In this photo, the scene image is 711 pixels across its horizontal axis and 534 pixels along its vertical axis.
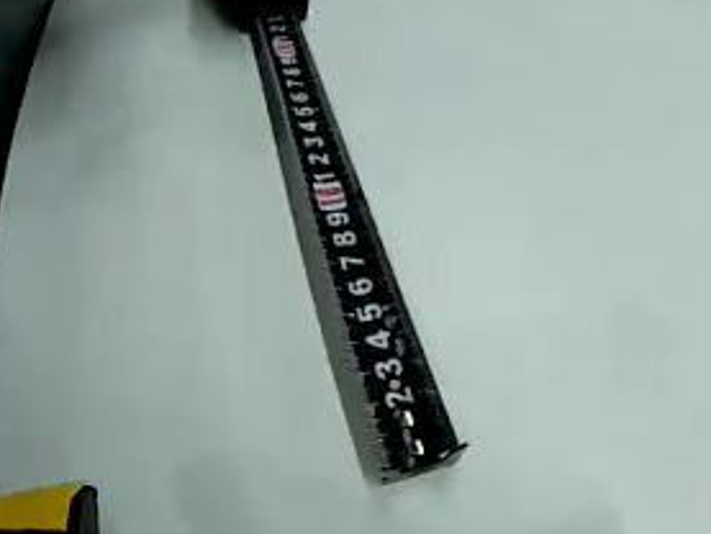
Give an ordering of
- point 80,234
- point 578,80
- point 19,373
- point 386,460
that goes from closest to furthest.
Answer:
point 386,460 < point 19,373 < point 80,234 < point 578,80

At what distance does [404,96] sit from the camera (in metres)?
0.236

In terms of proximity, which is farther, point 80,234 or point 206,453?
point 80,234

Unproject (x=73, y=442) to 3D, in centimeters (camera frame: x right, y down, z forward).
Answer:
(-9.8, 6.2, 16.3)

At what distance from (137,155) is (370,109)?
0.107m

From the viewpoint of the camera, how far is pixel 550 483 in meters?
0.153

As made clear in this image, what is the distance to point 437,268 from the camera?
0.631 ft

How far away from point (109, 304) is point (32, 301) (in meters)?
0.038

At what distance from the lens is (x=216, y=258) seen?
198 mm

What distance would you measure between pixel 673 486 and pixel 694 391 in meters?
0.036

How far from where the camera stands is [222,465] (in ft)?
0.527

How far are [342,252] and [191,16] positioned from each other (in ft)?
0.618

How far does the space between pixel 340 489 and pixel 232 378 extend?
5.0cm

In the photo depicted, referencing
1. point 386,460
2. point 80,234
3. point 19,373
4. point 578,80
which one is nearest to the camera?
point 386,460

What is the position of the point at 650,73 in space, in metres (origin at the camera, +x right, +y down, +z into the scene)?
(0.155, -0.101, 0.244)

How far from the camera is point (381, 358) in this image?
0.535 feet

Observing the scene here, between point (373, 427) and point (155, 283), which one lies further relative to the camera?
point (155, 283)

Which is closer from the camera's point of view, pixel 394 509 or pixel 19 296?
pixel 394 509

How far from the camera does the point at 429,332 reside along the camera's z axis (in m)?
0.181

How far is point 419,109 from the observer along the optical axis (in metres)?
0.232

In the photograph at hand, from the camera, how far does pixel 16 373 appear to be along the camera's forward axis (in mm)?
176

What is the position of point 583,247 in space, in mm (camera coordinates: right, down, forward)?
(87, -6, 194)

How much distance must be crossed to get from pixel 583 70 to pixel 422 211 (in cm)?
12.5
